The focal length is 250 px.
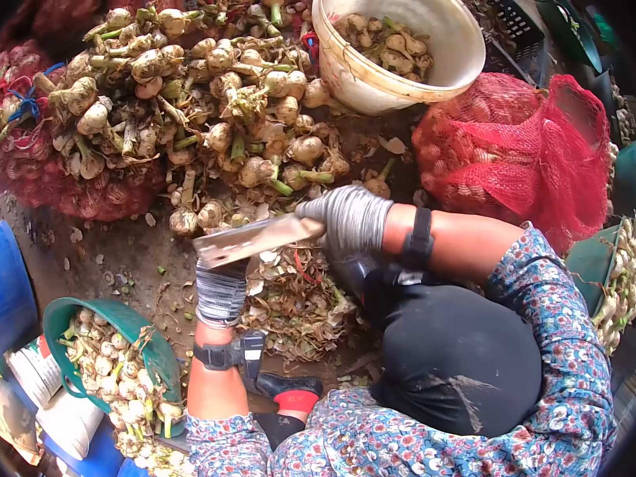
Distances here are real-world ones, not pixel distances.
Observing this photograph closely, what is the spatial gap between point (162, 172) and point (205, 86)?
19.9 cm

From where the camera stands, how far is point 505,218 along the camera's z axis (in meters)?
0.336

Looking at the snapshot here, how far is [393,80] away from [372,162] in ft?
0.857

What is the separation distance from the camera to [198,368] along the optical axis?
0.266m

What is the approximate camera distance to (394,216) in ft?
0.947

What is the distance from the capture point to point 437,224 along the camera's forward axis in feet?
0.874

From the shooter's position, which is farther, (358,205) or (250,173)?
(250,173)

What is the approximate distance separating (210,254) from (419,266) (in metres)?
0.256

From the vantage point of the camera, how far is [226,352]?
0.911ft

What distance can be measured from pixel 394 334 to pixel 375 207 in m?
0.157

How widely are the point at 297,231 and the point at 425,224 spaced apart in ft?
0.516

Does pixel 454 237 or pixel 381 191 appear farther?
pixel 381 191

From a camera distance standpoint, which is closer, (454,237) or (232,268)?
(454,237)

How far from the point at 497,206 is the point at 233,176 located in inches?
19.80

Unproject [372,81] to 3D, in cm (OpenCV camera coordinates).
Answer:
(7.1, -19.9, 25.8)

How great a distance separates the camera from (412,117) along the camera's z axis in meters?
0.462

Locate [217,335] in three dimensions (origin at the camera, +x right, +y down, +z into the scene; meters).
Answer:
(-0.126, 0.124, 0.274)

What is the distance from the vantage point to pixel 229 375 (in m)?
0.279

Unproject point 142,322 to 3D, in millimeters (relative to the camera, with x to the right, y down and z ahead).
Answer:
(-451, 216, 483)

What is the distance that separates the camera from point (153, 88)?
0.843ft

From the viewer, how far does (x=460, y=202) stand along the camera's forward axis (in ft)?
1.180
